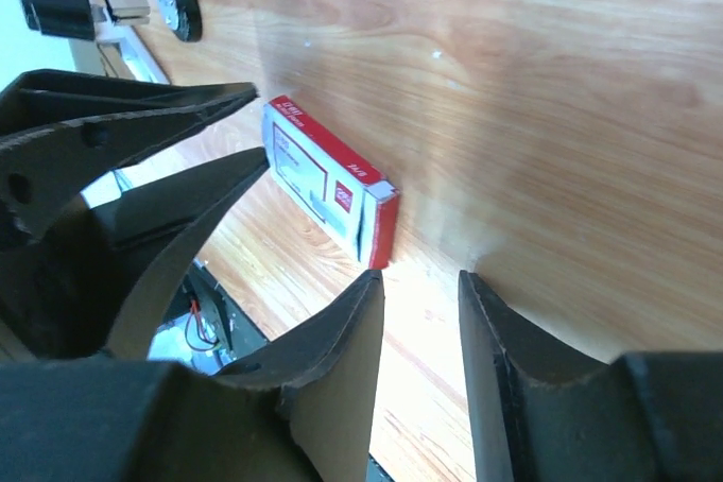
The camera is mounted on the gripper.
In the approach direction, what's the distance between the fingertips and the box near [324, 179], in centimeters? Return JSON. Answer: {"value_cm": 4.4}
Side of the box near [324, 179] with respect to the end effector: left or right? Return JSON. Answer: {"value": "left"}
